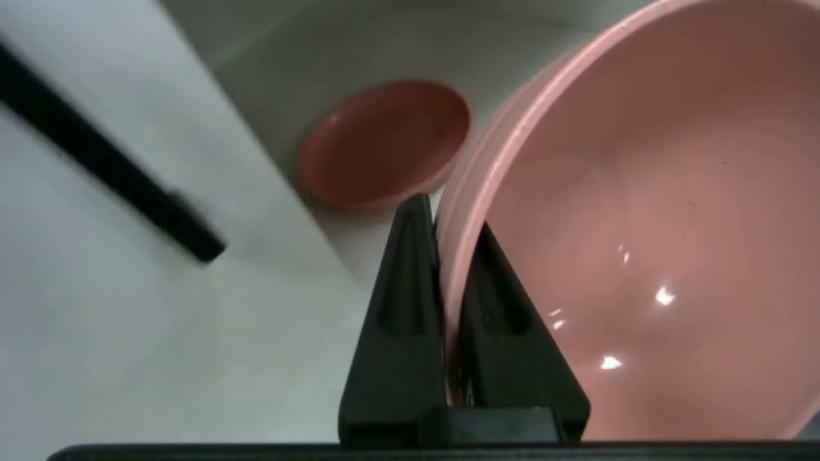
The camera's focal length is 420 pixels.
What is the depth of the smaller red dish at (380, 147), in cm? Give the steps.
Real span ≈ 16.9 cm
Opposite edges: (300, 180), (467, 113)
Span in the image = sqrt((467 - 300)^2 + (180 - 113)^2) = 180 px
Distance from the camera = focal length * real span / span in the image = 420 * 16.9 / 180 = 39.4 cm
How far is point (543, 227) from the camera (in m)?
0.166
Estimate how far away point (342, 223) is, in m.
0.373
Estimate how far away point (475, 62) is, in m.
0.470
